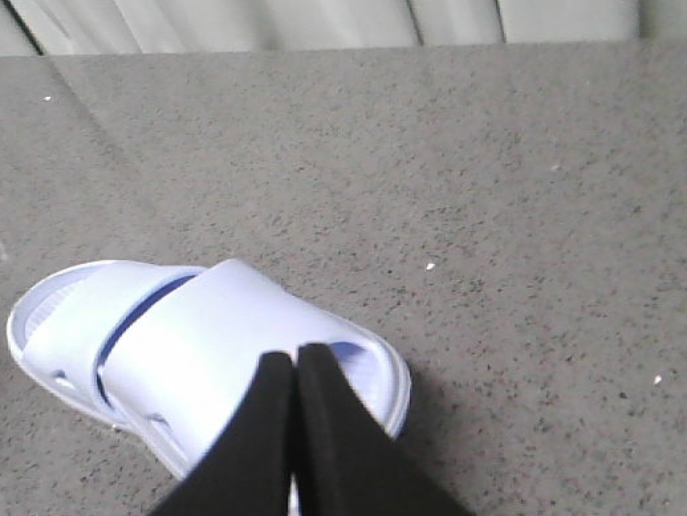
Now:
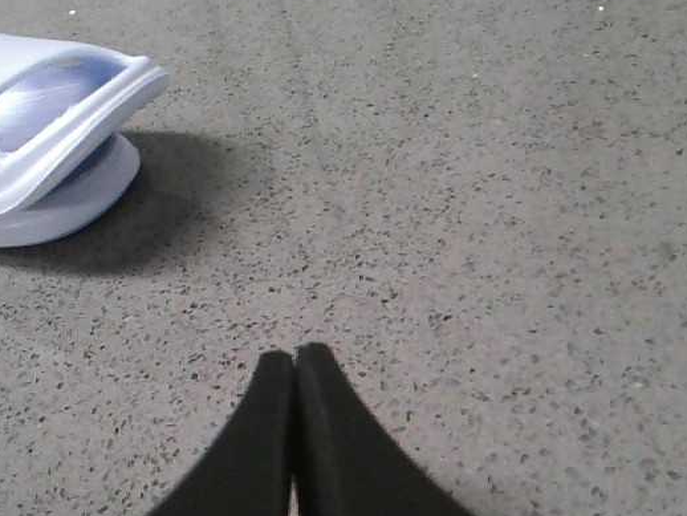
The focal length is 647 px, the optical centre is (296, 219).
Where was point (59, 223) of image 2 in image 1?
hidden
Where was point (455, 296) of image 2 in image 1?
out of view
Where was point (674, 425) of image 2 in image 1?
out of view
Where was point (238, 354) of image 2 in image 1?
out of view
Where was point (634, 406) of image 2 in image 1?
out of view
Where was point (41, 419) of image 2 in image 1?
out of view
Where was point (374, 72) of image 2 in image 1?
[636, 339]
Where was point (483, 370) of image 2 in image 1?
out of view
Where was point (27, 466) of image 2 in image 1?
out of view
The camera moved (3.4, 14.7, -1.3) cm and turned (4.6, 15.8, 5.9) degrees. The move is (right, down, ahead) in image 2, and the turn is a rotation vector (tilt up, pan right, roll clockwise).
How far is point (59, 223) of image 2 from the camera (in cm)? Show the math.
Match in image 1: hidden, so can't triangulate
Depth ≈ 28.7 cm
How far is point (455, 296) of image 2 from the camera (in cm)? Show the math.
Match in image 1: out of view, so can't triangulate
Depth ≈ 22.5 cm
